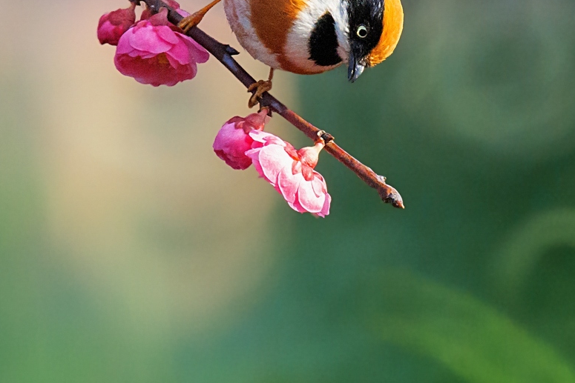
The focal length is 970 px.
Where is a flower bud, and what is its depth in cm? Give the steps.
Position in the image: (158, 52)
Opposite edges: (117, 47), (208, 59)
Size in the image = sqrt((208 - 117)**2 + (59 - 47)**2) = 92 px
True size ~ 2.3 cm
Depth = focal length * true size / size in the image = 970 * 2.3 / 92 = 24.2 cm
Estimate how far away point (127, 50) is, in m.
0.24
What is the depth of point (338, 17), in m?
0.28
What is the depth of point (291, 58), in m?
0.28
